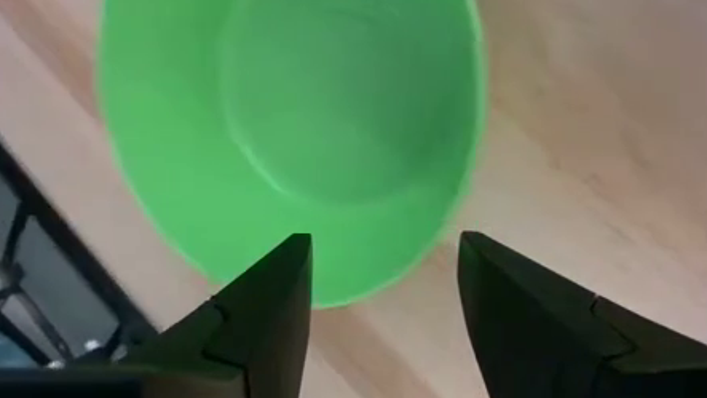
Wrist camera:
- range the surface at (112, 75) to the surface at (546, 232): 13.9 centimeters
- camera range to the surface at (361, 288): 13.3 centimeters
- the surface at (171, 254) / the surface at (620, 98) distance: 18.7 centimeters
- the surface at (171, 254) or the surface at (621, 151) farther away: The surface at (171, 254)
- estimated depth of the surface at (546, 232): 15.2 centimeters
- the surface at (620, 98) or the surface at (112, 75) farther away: The surface at (112, 75)
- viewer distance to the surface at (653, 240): 14.0 centimeters
